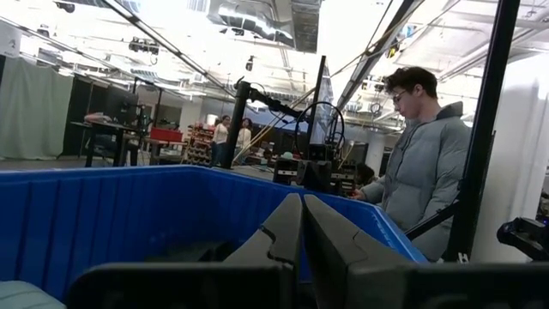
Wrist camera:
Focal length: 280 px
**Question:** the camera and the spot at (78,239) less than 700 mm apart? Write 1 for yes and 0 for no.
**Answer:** 1

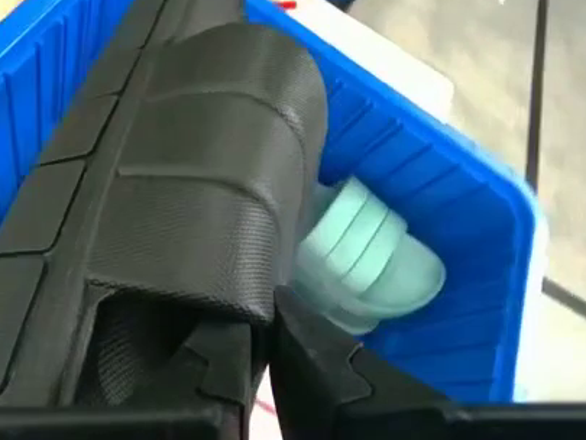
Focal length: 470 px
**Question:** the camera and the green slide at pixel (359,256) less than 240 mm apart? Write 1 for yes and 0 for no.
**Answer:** 0

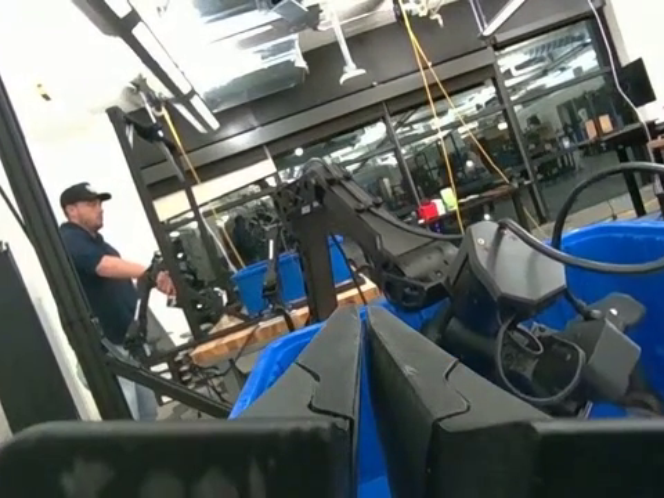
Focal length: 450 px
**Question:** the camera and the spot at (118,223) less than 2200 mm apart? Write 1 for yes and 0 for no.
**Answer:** 0

